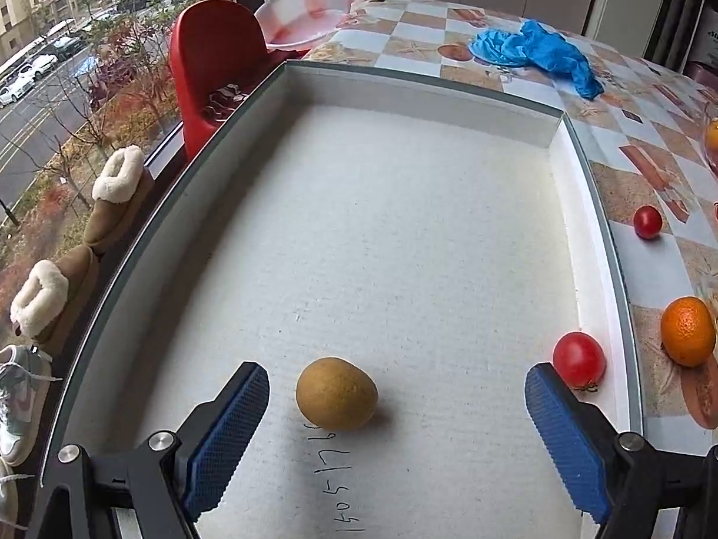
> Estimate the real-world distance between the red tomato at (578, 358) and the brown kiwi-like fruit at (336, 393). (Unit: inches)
3.8 in
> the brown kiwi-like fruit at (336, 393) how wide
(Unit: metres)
0.028 m
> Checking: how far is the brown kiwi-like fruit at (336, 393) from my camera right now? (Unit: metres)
0.107 m
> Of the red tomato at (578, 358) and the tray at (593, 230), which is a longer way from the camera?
the tray
